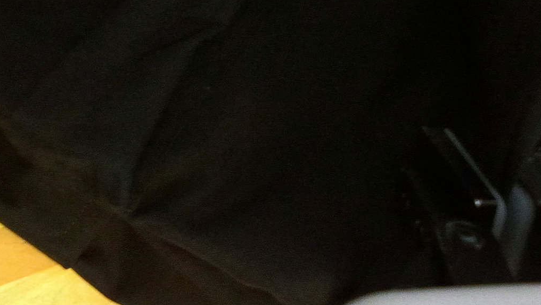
Operator: Let me know the depth of the spot at pixel [110, 174].
A: 2.3 inches
B: 4.1 inches
C: 12.8 inches
D: 7.3 inches
Robot: D
Operator: What's the camera's distance to the spot at pixel [60, 270]?
A: 11.6 inches
B: 25.0 inches
C: 5.4 inches
D: 2.5 inches
Robot: A
Operator: Find the depth of the spot at pixel [54, 136].
A: 15.2 inches
B: 3.5 inches
C: 31.5 inches
D: 7.3 inches
Robot: D
Operator: Say whether the spot at pixel [70, 270] sits closer to the lens than the spot at pixel [85, 52] does.
A: Yes
B: No
Robot: B
Operator: 2.4 inches: is the spot at pixel [467, 156] farther than that from the camera?
A: No
B: Yes
Robot: B
